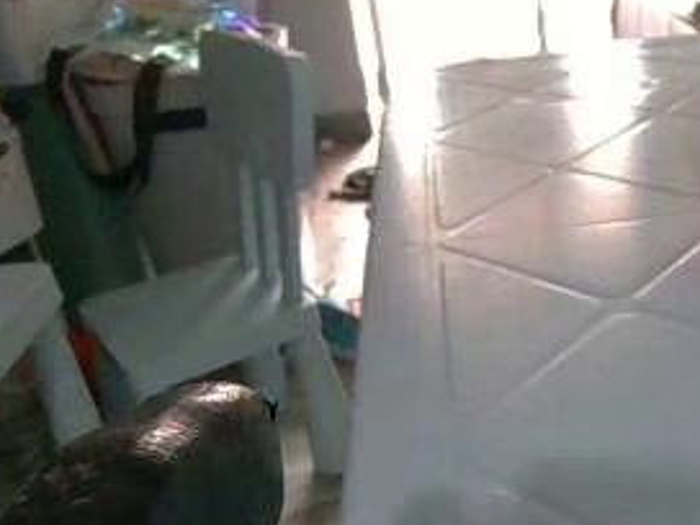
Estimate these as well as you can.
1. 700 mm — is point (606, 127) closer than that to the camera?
Yes
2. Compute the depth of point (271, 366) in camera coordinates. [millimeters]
1473 mm
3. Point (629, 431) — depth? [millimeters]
280 mm
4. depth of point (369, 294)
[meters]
0.394 m
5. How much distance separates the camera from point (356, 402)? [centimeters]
32.2 cm
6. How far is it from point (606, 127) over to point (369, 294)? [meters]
0.215 m
